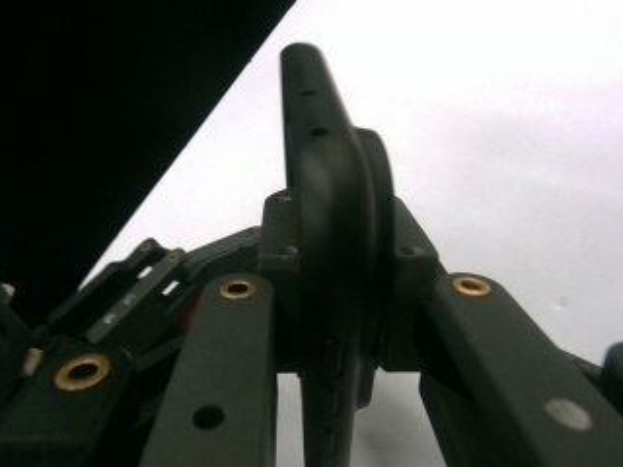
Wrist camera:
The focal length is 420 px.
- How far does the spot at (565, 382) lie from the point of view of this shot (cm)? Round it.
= 5
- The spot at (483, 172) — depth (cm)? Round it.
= 25
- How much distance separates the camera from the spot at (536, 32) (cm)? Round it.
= 28
